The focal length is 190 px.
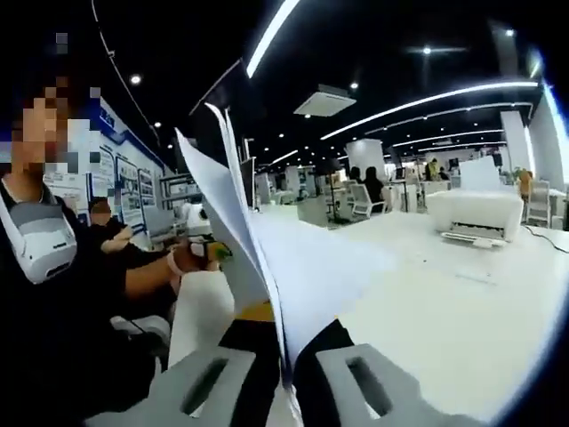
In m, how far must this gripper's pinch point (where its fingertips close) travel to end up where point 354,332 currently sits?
0.194

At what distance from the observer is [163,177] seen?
14.549 ft

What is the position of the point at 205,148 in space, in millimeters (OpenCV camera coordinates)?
(-500, -428, 1050)

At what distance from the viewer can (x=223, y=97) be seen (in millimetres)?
750

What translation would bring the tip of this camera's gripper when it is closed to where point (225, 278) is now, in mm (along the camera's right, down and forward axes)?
(-185, 128, 376)

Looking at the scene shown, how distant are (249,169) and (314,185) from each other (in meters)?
4.404

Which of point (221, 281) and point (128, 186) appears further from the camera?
point (128, 186)

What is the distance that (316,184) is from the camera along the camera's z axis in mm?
5077

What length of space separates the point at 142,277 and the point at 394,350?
22.04 inches

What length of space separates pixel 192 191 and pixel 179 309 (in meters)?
4.956

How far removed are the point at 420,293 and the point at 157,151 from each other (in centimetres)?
579.0

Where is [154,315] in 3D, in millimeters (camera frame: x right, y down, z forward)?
(-404, 307, 411)

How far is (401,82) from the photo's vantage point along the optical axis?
2.372m

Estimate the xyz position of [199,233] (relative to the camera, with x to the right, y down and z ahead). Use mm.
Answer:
(-171, 35, 346)

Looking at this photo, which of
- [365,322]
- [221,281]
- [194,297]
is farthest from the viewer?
[221,281]

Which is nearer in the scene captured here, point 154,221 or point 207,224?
point 207,224

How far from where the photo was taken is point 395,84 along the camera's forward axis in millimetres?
2485

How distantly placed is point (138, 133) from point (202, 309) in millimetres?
4004

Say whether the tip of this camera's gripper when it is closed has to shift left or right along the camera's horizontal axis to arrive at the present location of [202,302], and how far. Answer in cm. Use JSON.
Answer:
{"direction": "left", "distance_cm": 20.8}

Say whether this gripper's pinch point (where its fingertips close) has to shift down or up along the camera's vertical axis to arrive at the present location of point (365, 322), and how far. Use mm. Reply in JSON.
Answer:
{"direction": "down", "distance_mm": 121}

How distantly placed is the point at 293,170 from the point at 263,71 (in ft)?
9.860

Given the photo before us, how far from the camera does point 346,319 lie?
0.273 metres

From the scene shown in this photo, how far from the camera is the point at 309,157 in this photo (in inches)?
199.85

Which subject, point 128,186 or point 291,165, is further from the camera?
point 291,165

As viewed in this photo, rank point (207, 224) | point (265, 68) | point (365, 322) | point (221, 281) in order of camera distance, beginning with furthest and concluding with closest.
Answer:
point (265, 68) > point (221, 281) > point (207, 224) > point (365, 322)

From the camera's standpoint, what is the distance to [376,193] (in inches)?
121.07

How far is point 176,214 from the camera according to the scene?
186.25 inches
